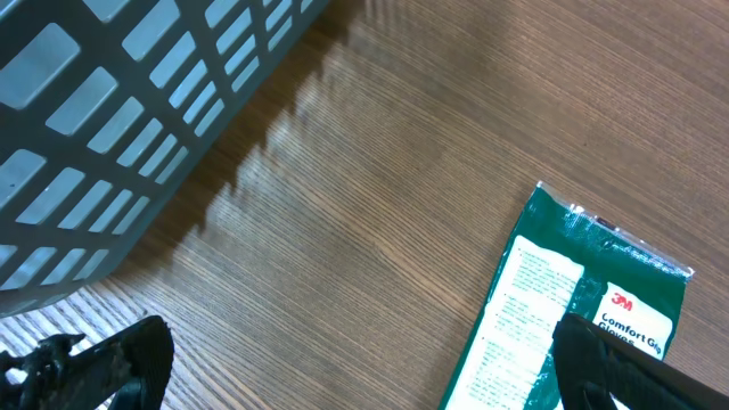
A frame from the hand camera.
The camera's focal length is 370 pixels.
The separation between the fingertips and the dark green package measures 231 mm.
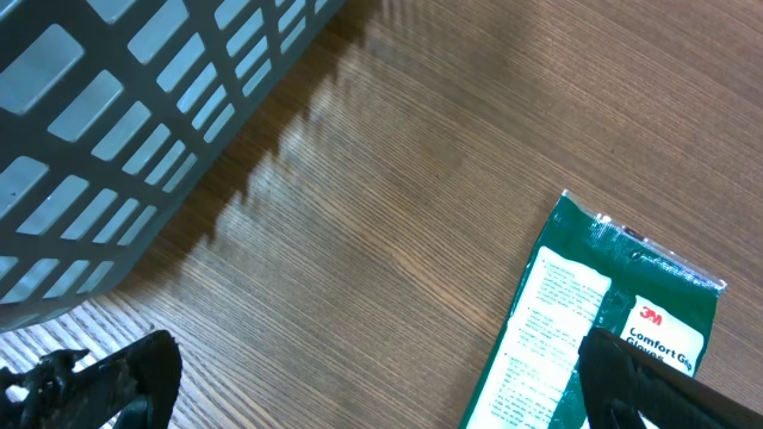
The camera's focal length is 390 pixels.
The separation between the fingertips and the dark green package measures 231 mm.
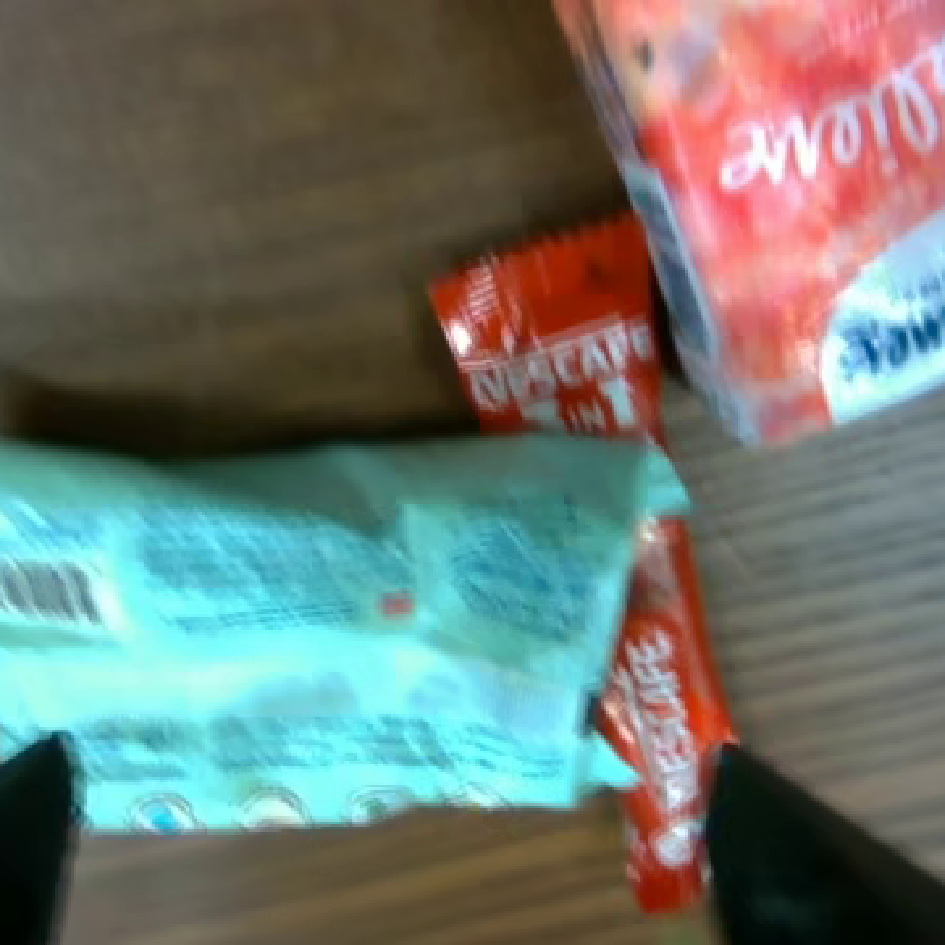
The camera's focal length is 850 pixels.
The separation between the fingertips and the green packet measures 41 mm.
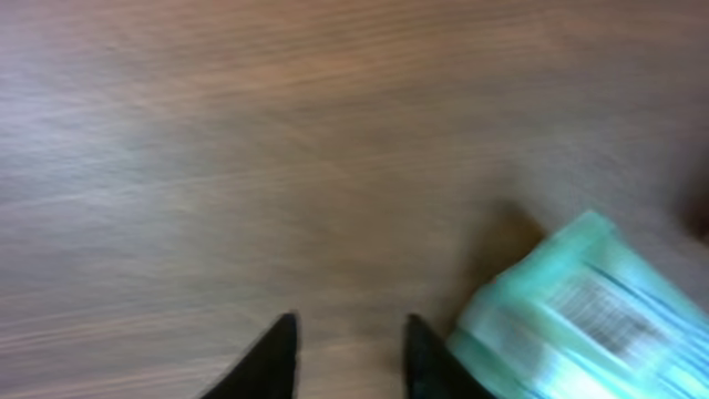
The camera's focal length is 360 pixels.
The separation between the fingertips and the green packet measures 69 mm.
